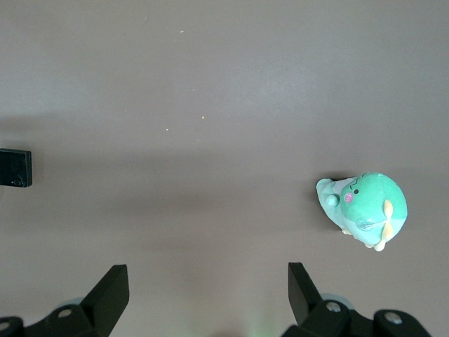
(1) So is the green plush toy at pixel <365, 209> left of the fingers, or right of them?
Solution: Should be right.
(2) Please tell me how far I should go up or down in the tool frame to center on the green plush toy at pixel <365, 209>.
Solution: Move the gripper 3.6 cm down.
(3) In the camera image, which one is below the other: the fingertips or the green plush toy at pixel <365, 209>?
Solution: The fingertips appear below the green plush toy at pixel <365, 209> in the camera image.
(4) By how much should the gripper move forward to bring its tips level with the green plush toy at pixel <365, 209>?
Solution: It's 26.8 cm.
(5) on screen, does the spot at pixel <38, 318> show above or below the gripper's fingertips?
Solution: The spot at pixel <38, 318> appears below the gripper's fingertips in the photo.
